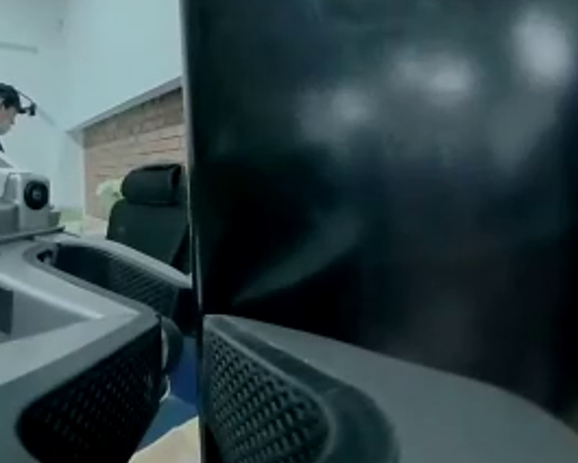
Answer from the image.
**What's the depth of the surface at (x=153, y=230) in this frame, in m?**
Approximately 1.195 m.

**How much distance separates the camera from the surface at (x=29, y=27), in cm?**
Approximately 169.3 cm.

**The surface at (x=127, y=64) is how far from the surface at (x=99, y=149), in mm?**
Approximately 876 mm.

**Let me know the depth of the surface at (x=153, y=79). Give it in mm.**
Approximately 1191 mm.

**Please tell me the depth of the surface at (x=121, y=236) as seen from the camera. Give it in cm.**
Approximately 127.6 cm.

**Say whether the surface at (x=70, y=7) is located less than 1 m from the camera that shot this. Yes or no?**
No.

